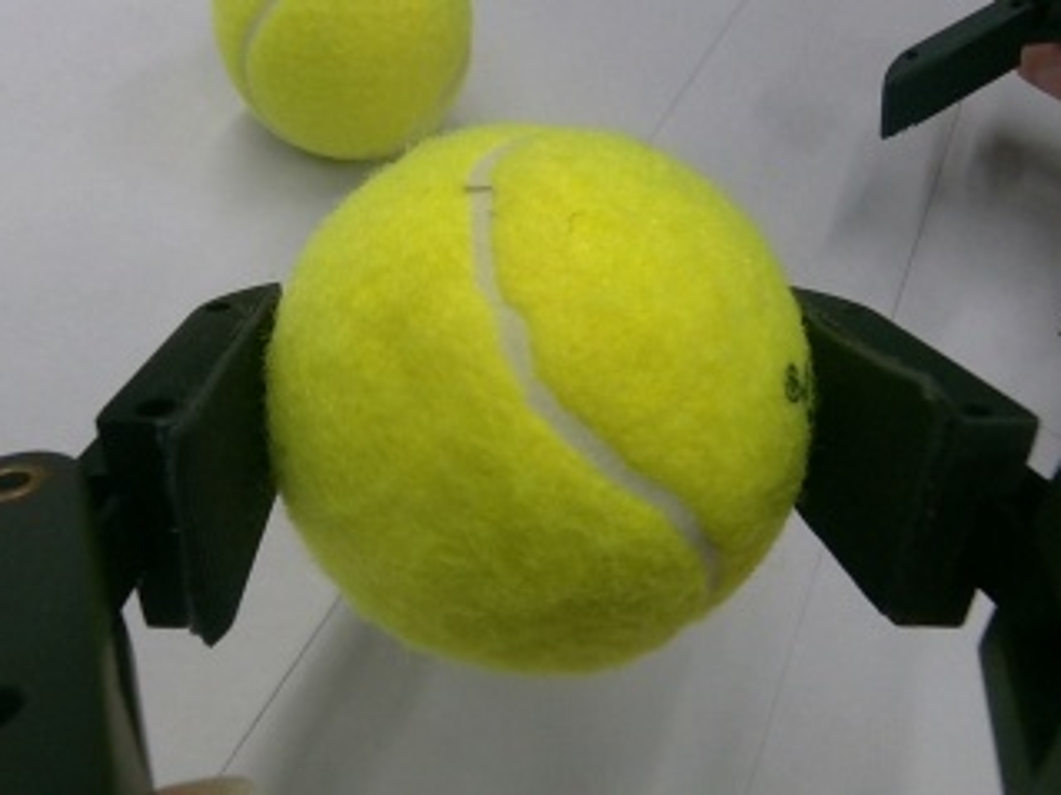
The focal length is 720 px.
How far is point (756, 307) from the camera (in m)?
0.082
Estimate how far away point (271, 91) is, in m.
0.178
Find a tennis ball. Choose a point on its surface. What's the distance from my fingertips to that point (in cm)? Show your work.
Where the fingertips would meet: pixel (510, 368), depth: about 10.8 cm
Tennis ball: pixel (540, 370), depth: about 7.3 cm
Ahead = object depth - fingertip depth = 7.3 - 10.8 = -3.5 cm
Right of the fingertips: about 0.1 cm
Down from the fingertips: about 0.2 cm
Distance = sqrt(ahead^2 + right^2 + down^2) = sqrt((-3.5)^2 + 0.1^2 + 0.2^2) = 3.5 cm
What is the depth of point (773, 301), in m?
0.085
